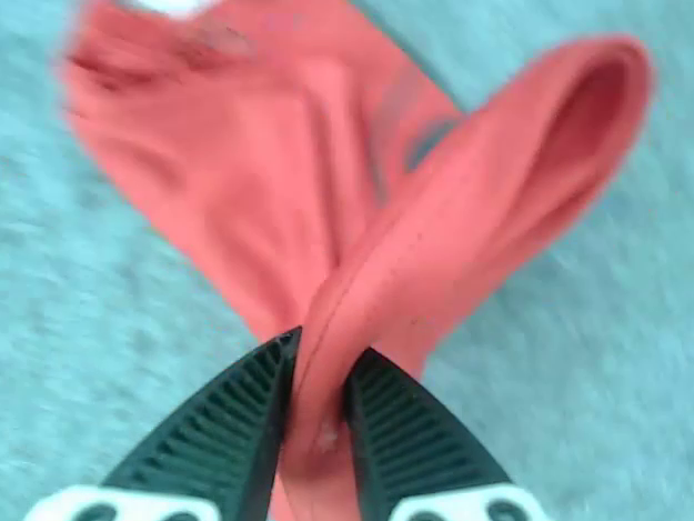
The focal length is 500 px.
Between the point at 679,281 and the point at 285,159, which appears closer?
the point at 285,159

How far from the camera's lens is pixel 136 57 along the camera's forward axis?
7.83 inches

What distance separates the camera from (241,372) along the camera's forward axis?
11.2 cm

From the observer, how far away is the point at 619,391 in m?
0.259

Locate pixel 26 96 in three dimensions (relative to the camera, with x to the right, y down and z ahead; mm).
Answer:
(-128, -65, 202)

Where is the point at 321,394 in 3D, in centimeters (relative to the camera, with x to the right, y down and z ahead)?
(-0.6, 3.2, 12.0)

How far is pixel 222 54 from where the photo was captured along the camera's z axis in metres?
0.204

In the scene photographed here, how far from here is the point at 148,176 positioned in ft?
0.692

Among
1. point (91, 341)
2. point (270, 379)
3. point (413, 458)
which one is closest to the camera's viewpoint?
point (413, 458)

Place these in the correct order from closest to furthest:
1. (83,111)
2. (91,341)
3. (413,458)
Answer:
(413,458), (83,111), (91,341)

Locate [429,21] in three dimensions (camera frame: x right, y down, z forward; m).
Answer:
(0.034, -0.098, 0.205)

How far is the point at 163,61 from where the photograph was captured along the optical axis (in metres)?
0.201

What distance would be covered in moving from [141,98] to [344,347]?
0.146 meters

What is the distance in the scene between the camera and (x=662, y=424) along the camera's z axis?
0.875 feet

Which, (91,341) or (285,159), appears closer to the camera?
(285,159)

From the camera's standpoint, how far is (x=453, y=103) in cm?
21.5

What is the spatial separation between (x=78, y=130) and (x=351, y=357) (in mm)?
158

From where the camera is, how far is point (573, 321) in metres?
0.247

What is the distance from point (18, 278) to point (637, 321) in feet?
0.956

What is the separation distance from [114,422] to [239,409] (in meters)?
0.177

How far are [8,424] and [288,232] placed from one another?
0.543ft

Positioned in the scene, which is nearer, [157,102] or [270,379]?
[270,379]

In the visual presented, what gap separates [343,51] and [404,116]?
3.6 centimetres
